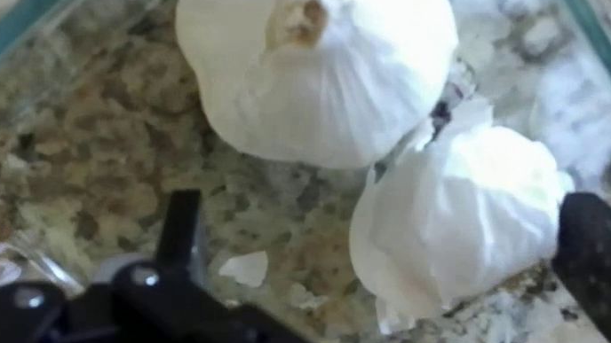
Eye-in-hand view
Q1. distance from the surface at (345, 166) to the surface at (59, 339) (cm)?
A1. Best guess: 7.3 cm.

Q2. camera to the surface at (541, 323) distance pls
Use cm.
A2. Maybe 21.4 cm.

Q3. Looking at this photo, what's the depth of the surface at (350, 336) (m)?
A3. Approximately 0.209 m.

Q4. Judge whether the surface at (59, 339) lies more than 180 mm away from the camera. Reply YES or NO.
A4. NO.

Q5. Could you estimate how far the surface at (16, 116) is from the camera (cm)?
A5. 17.4 cm.

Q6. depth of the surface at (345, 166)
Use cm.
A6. 14.9 cm or so.

